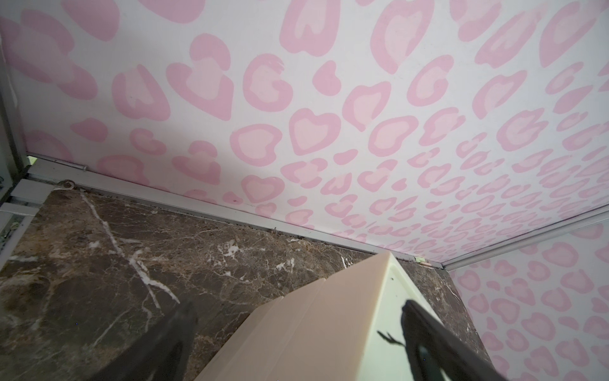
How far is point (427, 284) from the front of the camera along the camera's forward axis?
670 millimetres

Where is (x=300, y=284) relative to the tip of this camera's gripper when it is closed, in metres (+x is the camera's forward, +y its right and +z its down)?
(0.275, 0.005, 0.104)

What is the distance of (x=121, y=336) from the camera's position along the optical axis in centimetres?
21.0

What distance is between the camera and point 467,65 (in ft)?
0.81

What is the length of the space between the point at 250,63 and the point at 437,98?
0.24 m

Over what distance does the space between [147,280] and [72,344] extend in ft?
0.23

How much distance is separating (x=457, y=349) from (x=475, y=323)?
3.330 ft

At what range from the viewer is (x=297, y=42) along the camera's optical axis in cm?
20.1

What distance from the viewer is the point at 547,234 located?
0.69 meters

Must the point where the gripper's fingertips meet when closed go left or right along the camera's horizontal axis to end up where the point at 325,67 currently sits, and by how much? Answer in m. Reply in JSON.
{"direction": "right", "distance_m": 0.029}

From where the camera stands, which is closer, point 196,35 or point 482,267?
point 196,35

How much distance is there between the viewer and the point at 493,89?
278 mm

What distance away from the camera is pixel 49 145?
24.4cm

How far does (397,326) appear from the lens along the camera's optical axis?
0.14m

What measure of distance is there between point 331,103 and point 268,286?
10.38 inches

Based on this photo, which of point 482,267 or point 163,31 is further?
point 482,267

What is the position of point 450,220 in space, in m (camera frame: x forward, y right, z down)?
(0.573, 0.412, 0.078)

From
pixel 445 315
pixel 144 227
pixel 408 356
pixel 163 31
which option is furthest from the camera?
pixel 445 315

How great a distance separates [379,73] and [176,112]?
0.23m

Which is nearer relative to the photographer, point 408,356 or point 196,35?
point 408,356

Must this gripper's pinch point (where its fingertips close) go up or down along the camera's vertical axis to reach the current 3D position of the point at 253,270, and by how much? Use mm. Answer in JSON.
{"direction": "down", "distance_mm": 66}

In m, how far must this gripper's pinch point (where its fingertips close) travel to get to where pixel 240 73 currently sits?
0.21

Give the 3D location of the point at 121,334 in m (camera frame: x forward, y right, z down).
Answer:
(0.211, -0.174, 0.134)

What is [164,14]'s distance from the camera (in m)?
0.17

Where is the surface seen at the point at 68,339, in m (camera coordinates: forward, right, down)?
(0.189, -0.204, 0.125)

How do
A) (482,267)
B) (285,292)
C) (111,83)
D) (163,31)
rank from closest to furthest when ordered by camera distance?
(163,31), (111,83), (285,292), (482,267)
